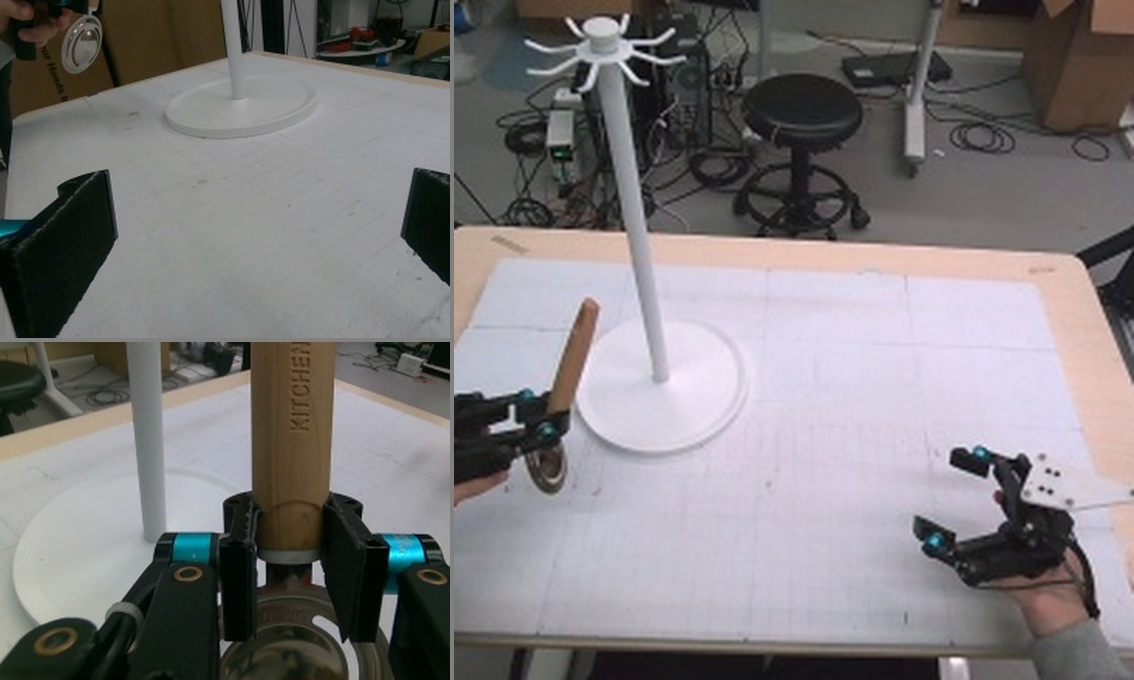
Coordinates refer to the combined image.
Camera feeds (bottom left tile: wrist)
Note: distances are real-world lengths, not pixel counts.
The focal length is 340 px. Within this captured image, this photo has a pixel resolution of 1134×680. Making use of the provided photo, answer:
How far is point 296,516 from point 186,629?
0.173 ft

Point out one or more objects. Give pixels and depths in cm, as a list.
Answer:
- steel bowl (293, 651): 8.9 cm
- handle (290, 435): 9.0 cm

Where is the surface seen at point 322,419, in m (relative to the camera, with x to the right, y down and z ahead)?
(0.027, -0.026, 0.090)

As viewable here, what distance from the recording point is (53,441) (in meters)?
0.441

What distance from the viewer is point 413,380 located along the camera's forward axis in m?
2.832

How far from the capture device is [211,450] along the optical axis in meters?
0.429

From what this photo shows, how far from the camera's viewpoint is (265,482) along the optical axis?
95 mm

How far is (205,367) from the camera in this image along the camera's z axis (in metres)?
2.502

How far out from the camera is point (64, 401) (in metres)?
1.779

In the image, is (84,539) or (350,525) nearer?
(350,525)

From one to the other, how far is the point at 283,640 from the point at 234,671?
16 millimetres

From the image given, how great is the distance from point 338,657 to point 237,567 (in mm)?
42

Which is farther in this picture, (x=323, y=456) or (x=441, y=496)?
(x=441, y=496)

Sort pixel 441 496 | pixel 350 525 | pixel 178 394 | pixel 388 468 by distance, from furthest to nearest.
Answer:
pixel 178 394
pixel 388 468
pixel 441 496
pixel 350 525

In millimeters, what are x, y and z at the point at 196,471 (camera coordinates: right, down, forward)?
(-30, -44, 374)

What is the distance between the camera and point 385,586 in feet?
0.243

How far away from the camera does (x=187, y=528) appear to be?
0.305 meters

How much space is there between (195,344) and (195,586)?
8.728 ft
